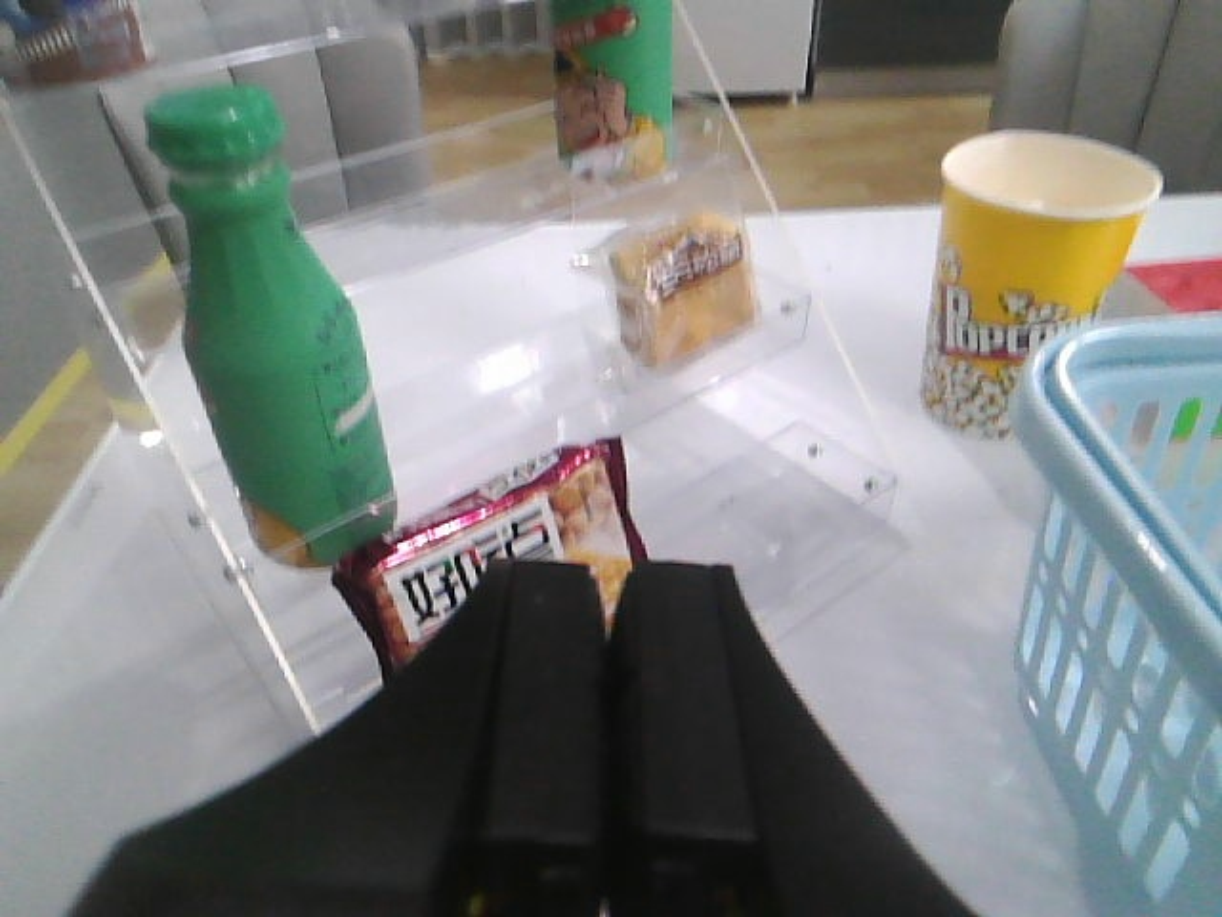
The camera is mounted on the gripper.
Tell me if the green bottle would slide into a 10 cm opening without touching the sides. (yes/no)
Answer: yes
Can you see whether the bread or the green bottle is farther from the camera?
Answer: bread
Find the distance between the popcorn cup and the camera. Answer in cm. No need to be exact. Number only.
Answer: 54
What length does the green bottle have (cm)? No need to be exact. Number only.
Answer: 19
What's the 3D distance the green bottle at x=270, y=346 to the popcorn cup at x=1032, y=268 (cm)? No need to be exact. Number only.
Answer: 42
